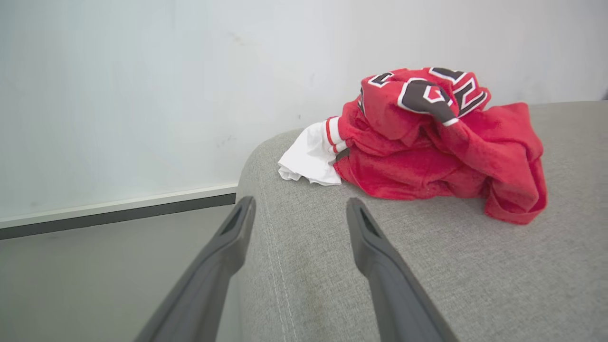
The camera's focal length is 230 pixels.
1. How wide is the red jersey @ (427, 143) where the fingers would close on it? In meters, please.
around 0.09 m
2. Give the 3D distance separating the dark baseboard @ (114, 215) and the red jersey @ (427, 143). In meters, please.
around 0.75 m
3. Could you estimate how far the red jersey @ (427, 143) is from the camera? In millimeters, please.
around 175 mm
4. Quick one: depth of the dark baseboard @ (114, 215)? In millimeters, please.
around 609 mm
